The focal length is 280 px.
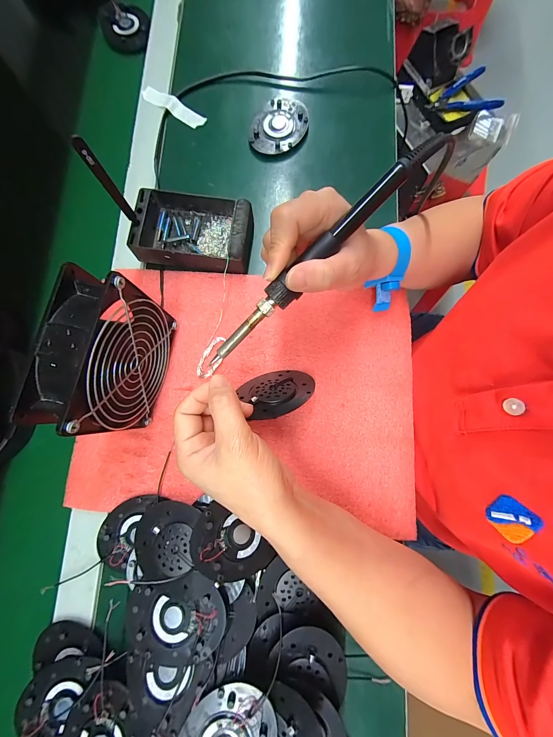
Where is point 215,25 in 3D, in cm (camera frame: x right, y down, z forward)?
(-8.4, -47.1, 38.6)

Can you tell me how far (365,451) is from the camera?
0.285m

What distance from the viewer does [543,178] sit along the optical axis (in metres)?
0.226

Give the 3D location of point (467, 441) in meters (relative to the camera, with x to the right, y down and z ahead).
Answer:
(0.145, 0.056, 0.214)

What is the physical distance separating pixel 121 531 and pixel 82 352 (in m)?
0.191

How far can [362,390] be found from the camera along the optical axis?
0.296 meters

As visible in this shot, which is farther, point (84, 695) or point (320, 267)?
point (84, 695)

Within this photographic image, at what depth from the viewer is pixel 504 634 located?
18.4 centimetres

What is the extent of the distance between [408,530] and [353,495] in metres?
0.059

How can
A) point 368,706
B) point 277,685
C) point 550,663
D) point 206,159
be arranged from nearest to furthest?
point 550,663, point 277,685, point 368,706, point 206,159

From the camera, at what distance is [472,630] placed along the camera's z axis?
0.666ft

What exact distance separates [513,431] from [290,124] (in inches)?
16.14

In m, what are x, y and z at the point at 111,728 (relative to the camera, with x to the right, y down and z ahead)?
(-0.138, 0.301, 0.235)

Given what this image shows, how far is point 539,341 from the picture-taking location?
18.3 cm

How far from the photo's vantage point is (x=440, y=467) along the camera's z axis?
0.238 metres

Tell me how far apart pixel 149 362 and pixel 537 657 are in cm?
33.5

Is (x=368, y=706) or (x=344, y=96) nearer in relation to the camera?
(x=368, y=706)

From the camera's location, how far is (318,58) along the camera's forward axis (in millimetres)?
382

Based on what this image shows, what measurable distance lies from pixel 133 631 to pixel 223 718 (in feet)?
0.314

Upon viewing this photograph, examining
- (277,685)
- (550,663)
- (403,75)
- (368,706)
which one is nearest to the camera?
(550,663)

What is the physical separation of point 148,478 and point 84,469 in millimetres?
68

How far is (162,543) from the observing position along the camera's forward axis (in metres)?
0.251

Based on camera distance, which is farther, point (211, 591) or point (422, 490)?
point (422, 490)
